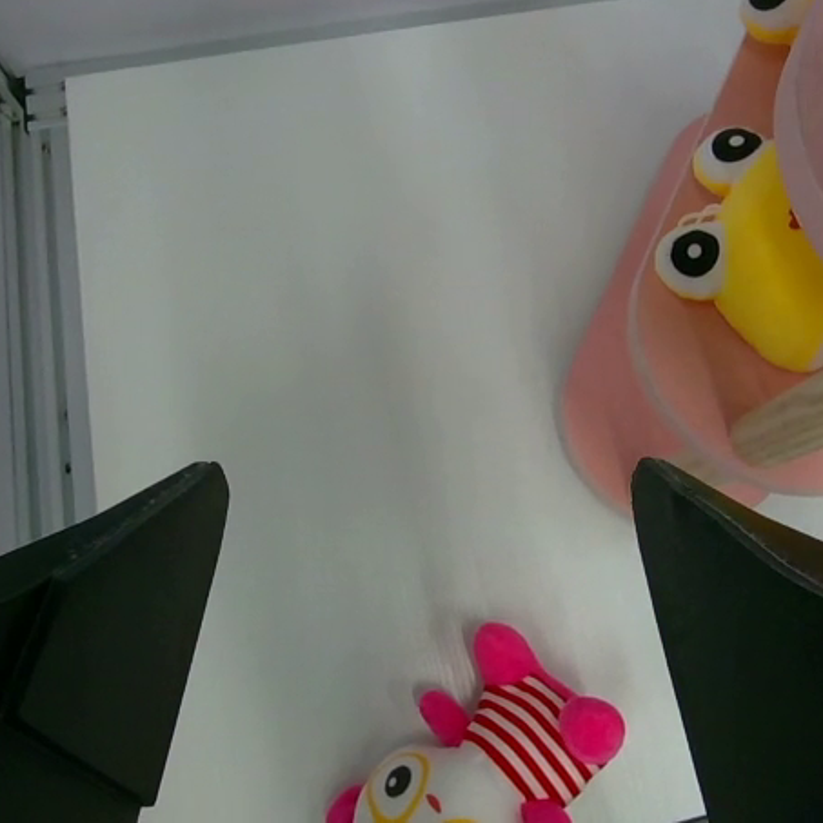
1. To stack the toy located at 511,763 on top of the yellow animal located at 773,9, which way across the picture must the toy located at 511,763 be moved, right or left?
right
2. Would pulling the yellow animal located at 773,9 to the left bring it closer to the centre of the photo?
yes
